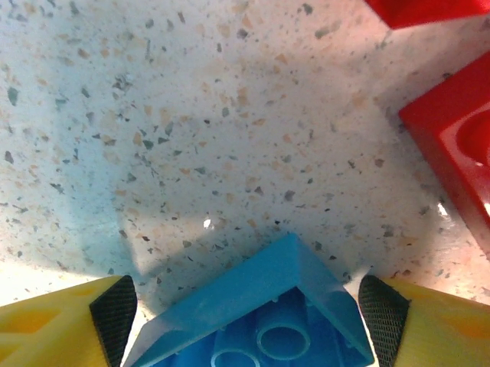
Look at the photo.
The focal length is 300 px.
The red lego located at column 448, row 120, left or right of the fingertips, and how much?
Right 36mm.
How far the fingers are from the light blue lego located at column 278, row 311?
21mm.
